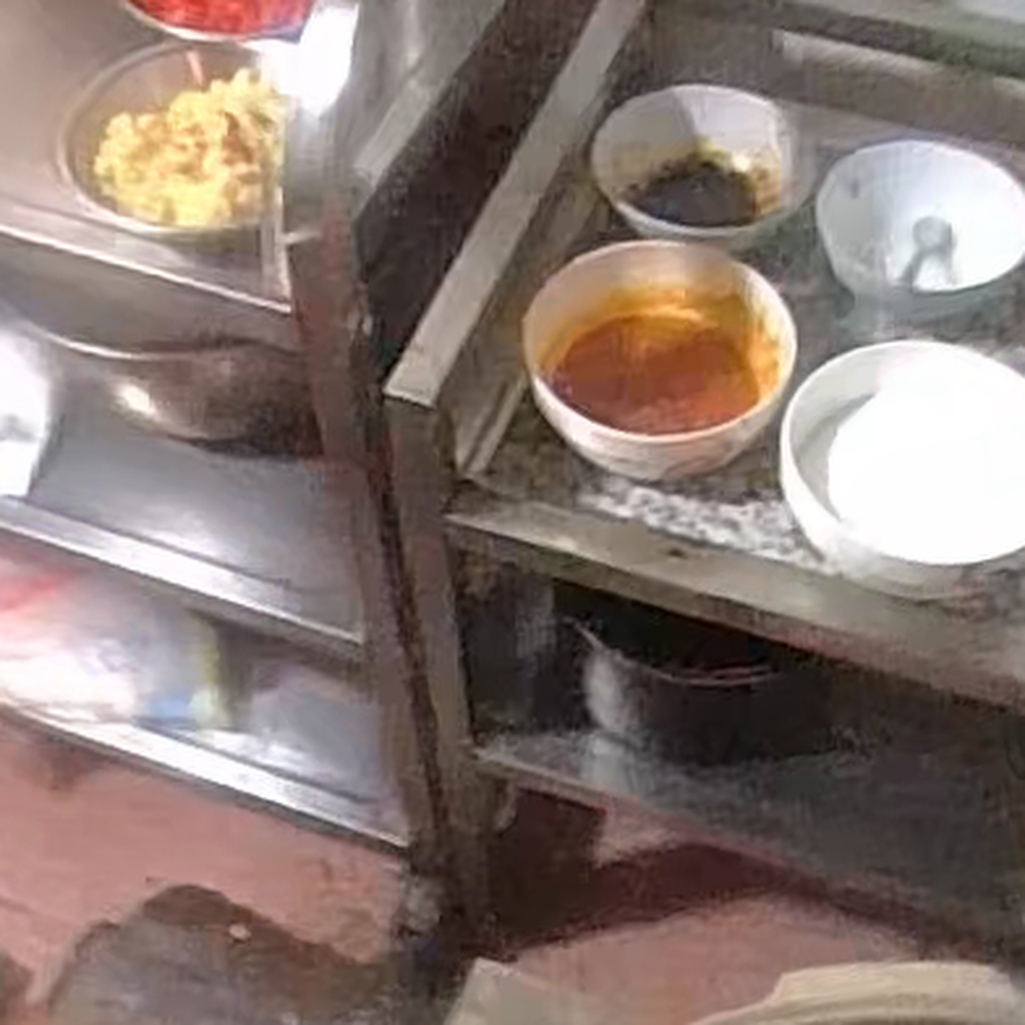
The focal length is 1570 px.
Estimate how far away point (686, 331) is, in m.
0.848
